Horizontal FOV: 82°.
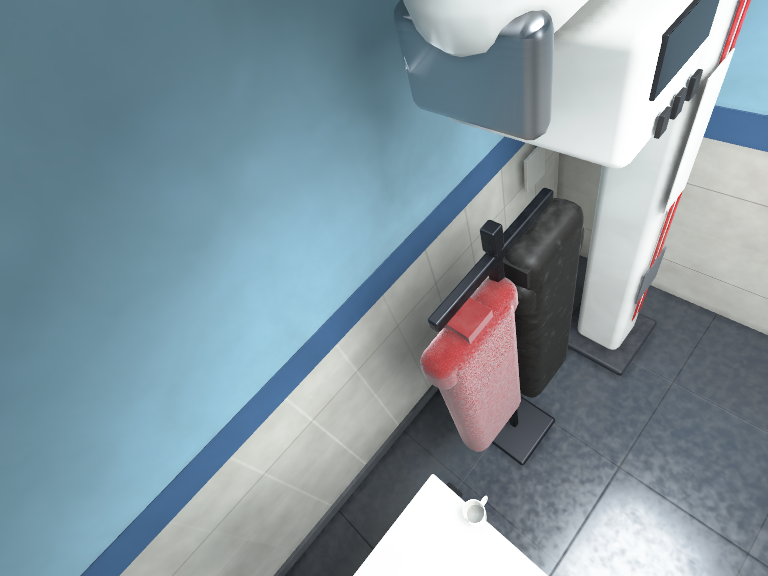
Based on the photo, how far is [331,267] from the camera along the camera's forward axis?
165.0cm

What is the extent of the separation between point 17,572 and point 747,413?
318.7cm

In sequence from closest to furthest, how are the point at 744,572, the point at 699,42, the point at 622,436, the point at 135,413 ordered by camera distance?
1. the point at 699,42
2. the point at 135,413
3. the point at 744,572
4. the point at 622,436

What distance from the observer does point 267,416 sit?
177.3cm

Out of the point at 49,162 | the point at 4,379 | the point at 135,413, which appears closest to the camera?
the point at 49,162

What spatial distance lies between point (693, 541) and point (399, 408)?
5.146 feet

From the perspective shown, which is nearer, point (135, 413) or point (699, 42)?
point (699, 42)

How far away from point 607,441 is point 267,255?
215.2cm

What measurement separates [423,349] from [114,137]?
6.184ft

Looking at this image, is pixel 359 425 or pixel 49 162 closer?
pixel 49 162

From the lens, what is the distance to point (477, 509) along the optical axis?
177.2 cm

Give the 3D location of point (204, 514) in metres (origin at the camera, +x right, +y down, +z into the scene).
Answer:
(-0.721, 0.910, 1.778)

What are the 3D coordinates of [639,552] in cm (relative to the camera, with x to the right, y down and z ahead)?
(124.3, 128.7, 215.3)

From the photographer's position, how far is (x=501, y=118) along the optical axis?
0.711 metres

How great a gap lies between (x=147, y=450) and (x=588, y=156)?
1.500 m

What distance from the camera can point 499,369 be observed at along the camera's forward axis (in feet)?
5.288

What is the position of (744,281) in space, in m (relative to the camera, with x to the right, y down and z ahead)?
(1.946, -0.035, 2.389)

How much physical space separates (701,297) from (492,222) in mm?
2171

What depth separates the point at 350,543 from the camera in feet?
8.280

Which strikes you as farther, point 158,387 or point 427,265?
point 427,265

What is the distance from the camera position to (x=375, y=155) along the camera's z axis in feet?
5.083

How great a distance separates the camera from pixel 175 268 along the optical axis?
1.202 metres

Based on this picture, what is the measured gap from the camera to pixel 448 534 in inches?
69.13
